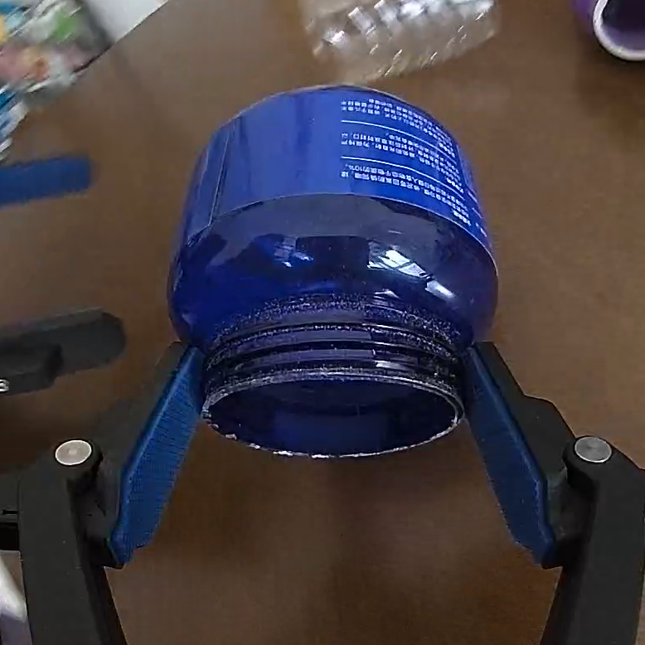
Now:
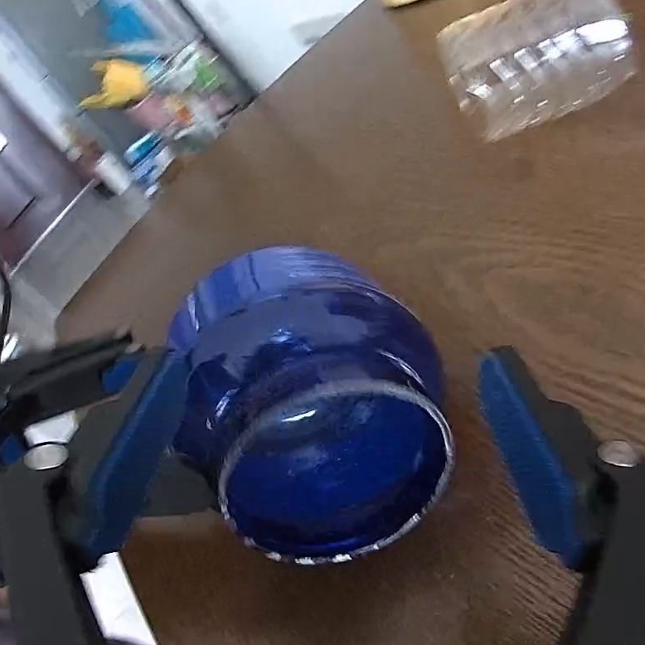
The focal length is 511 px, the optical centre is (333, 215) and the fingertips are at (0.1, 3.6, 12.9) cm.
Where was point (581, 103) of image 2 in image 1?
[437, 57]
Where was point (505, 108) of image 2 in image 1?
[360, 57]
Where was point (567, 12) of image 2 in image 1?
out of view
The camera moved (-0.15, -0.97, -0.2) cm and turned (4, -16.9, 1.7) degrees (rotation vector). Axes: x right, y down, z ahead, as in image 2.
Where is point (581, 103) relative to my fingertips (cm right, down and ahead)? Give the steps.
Same point in image 1: (437, 57)
Lens distortion: too large to triangulate
Estimated depth ≈ 22.9 cm
Right of the camera ≈ 12.4 cm
Down from the camera ≈ -5.6 cm
Offset = (right, down, depth) - fingertips = (12.4, -5.6, 22.9) - (0.1, 3.6, 12.9) = (12.3, -9.2, 10.0) cm
Between the fingers? no
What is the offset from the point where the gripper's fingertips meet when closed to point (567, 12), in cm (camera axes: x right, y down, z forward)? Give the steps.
Same point in image 1: out of view, so can't triangulate
Estimated depth ≈ 20.9 cm
Right of the camera ≈ 11.0 cm
Down from the camera ≈ -9.6 cm
Offset = (right, down, depth) - fingertips = (11.0, -9.6, 20.9) - (0.1, 3.6, 12.9) = (10.9, -13.2, 8.0) cm
Between the fingers? no
